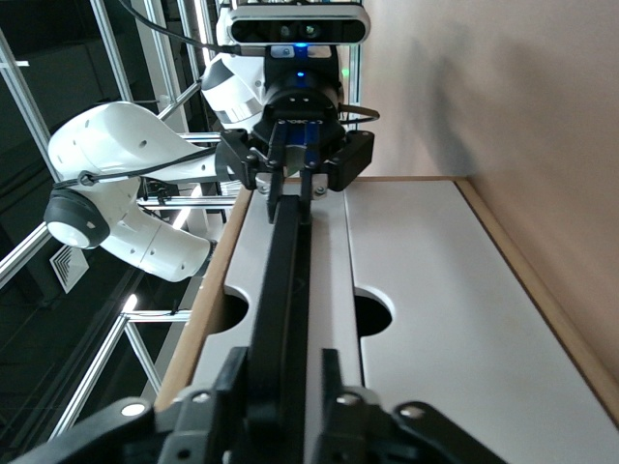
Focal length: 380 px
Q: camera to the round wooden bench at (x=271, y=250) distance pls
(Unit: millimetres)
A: I'd need a view that shows the round wooden bench, and this one doesn't.
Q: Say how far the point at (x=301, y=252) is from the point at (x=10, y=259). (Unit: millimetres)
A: 1423 mm
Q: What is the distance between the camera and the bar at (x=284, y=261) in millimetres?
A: 196 mm
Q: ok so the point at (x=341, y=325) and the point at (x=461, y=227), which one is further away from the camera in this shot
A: the point at (x=461, y=227)
